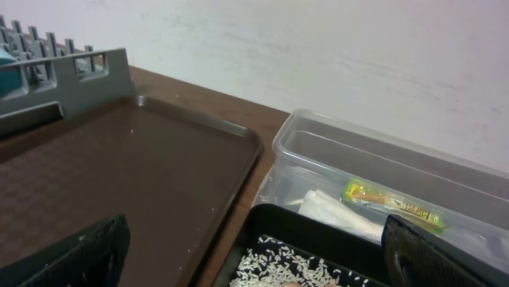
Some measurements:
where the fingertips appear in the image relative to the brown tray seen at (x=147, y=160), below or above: below
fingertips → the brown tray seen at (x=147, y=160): 12.4 in
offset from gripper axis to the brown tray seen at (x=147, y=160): left: 6.0 in, down: 4.2 in
